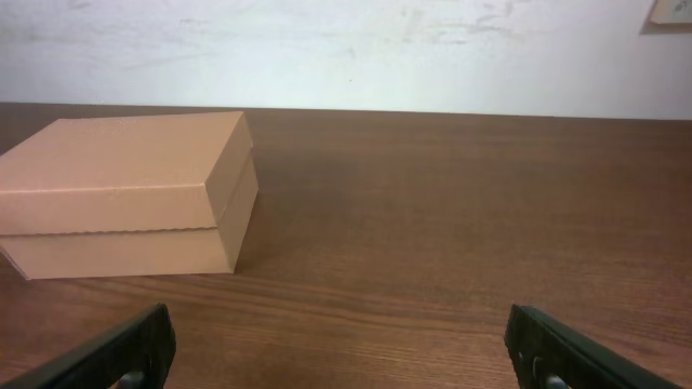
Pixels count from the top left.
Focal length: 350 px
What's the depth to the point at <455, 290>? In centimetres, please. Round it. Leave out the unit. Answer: 30
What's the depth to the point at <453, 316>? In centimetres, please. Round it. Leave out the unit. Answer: 28
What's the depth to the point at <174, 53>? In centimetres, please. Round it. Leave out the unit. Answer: 61
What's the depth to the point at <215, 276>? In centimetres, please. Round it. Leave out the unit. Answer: 32
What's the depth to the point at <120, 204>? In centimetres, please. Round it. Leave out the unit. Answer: 27
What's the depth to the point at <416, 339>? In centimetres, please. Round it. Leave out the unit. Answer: 26
